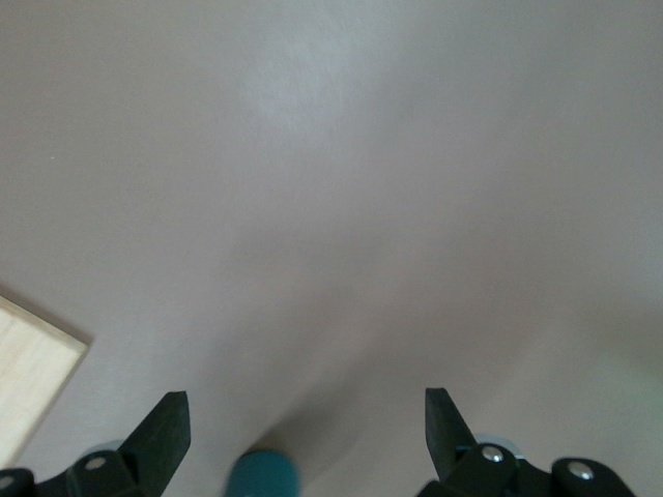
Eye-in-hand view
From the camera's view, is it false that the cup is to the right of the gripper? Yes
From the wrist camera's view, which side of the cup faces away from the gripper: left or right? Left
